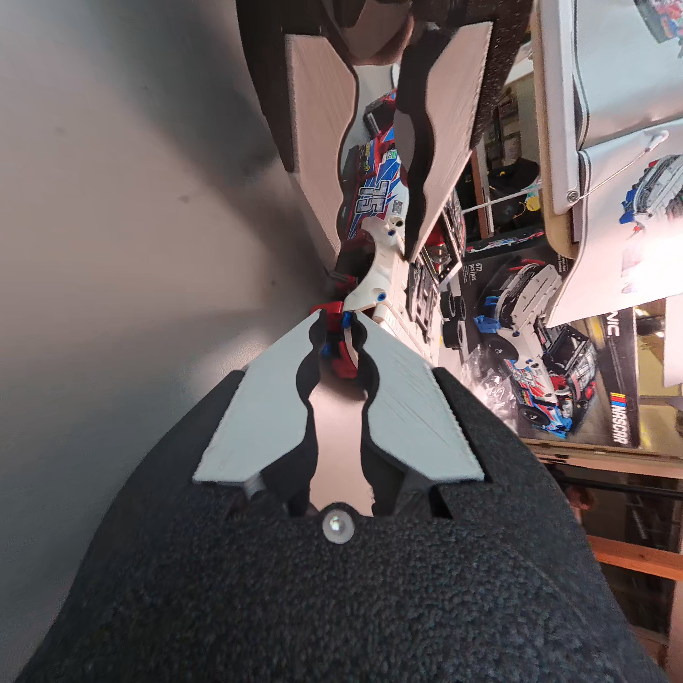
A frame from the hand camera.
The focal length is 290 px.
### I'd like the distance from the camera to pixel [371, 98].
11.1 inches.

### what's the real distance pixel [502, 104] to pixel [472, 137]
161.8 inches.

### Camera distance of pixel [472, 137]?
4.9 inches.

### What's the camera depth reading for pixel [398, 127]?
6.3 inches.

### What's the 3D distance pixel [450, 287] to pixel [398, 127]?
15.7 inches.

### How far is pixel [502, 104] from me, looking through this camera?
119.0 inches.

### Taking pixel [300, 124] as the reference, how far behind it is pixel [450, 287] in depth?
16.2 inches.

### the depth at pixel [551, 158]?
12.6 inches.

